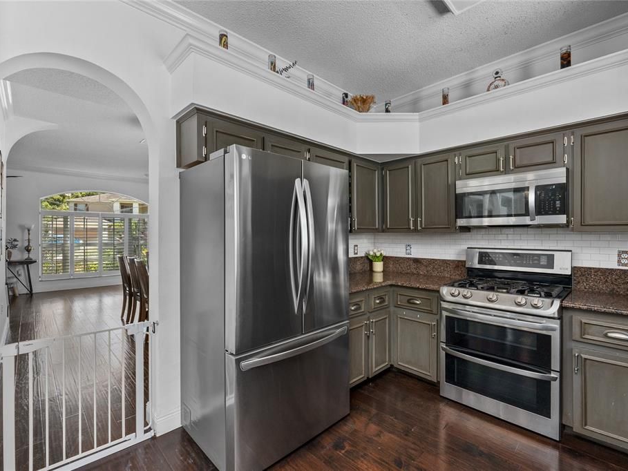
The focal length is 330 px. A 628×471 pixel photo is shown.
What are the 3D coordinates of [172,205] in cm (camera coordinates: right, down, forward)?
(-100, -21, 232)

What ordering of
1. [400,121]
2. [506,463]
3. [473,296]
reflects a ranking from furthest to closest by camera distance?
[400,121] > [473,296] > [506,463]

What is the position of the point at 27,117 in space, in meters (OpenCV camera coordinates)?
(-3.54, -1.47, 4.08)

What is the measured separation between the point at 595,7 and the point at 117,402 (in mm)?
4699

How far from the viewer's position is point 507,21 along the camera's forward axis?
248 centimetres

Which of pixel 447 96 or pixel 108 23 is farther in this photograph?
pixel 447 96

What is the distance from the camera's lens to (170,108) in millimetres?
2343

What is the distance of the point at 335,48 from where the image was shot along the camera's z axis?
2.85 meters

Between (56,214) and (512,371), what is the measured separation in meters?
9.48

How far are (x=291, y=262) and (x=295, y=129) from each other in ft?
3.94

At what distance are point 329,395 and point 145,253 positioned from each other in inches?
329

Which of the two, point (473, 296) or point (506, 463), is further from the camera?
point (473, 296)

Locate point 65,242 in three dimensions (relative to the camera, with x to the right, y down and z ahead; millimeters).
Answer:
(-6038, 175, 7992)

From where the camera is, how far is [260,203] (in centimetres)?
187

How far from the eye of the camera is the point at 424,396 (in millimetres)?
2712

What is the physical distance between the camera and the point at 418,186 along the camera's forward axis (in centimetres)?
328

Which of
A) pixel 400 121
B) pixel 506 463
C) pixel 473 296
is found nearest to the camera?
pixel 506 463

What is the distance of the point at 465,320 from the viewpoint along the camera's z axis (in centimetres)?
256

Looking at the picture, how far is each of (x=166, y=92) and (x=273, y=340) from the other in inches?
73.9

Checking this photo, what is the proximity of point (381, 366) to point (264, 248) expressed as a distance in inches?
72.4

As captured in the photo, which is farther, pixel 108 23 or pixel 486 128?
pixel 486 128

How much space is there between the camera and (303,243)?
2.06 m

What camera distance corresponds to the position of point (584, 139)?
2355mm
